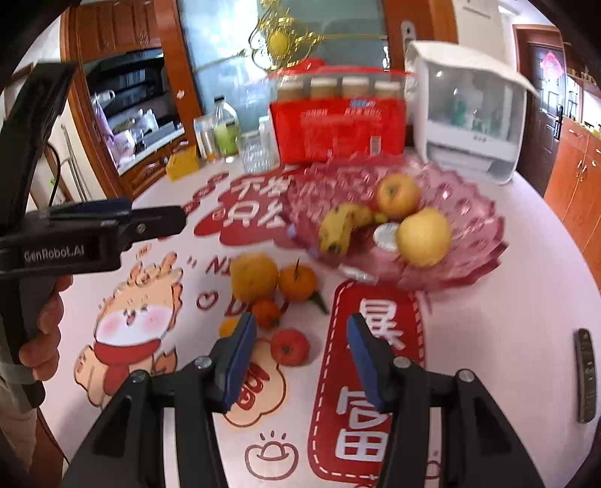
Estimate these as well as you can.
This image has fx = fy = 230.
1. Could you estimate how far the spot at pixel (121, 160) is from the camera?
~1.035 metres.
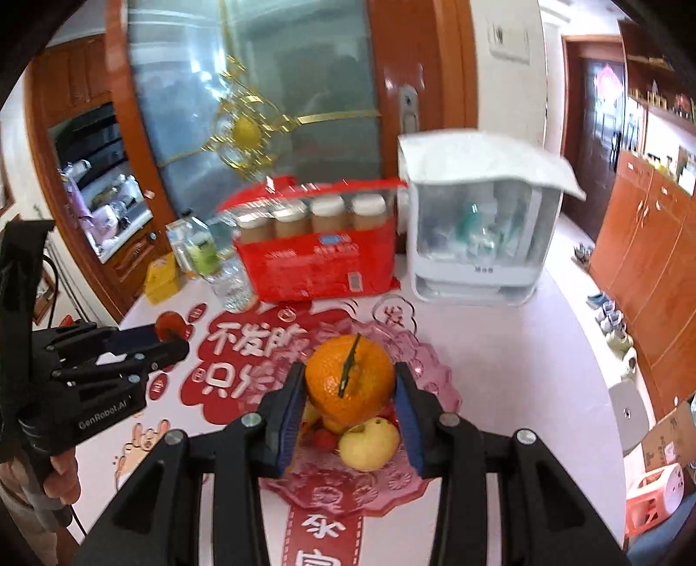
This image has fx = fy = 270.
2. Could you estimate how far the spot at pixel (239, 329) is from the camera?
~0.503 metres.
